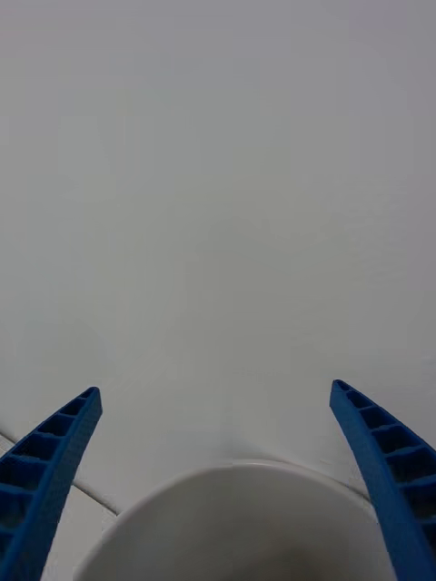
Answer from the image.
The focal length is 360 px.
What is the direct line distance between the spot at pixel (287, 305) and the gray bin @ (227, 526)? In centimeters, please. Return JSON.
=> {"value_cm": 19.0}
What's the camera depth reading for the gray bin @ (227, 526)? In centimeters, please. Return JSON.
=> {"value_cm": 27.3}
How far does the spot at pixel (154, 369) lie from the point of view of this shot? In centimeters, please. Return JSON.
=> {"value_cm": 29.5}
